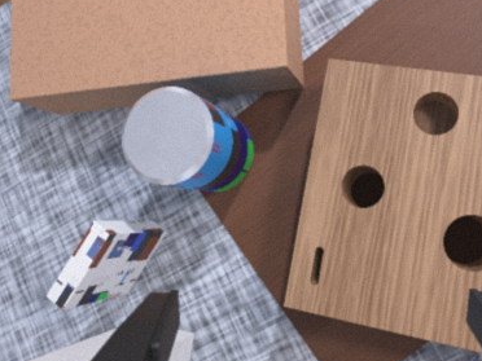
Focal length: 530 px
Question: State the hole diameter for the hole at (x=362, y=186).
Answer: 0.03 meters

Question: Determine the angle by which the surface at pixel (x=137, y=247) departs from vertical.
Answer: 0°

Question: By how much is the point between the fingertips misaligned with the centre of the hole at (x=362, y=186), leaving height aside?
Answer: 0.05 meters

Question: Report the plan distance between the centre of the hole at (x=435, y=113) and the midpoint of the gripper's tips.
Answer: 0.11 meters

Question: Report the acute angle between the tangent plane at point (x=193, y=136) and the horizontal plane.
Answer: 0°

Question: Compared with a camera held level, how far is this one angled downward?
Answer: 72°

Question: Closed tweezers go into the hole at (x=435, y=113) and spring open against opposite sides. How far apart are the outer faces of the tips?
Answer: 0.03 meters

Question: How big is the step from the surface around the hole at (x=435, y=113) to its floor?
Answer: 0.03 meters

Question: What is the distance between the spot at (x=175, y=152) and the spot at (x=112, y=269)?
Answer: 0.13 meters

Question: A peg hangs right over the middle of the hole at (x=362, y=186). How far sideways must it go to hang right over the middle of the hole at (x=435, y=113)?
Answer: 0.08 meters

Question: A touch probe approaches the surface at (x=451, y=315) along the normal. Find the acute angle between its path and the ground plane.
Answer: 90°

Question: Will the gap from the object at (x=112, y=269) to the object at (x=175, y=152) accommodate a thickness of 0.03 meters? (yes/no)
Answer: yes

